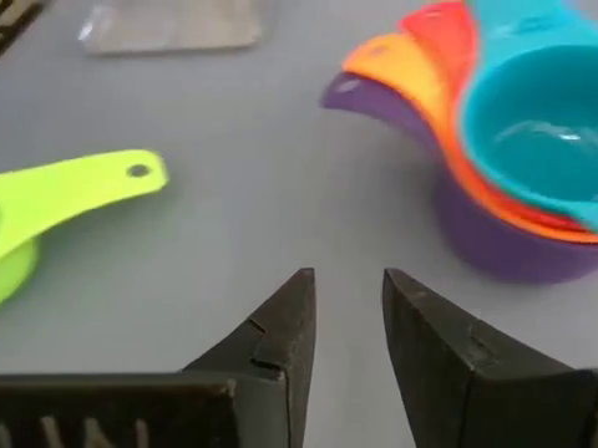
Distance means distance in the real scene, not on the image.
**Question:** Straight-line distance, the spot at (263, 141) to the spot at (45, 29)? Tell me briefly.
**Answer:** That's roughly 0.218 meters.

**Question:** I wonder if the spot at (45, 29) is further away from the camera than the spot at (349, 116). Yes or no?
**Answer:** yes

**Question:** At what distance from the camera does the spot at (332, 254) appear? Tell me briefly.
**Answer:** 0.191 meters, roughly.

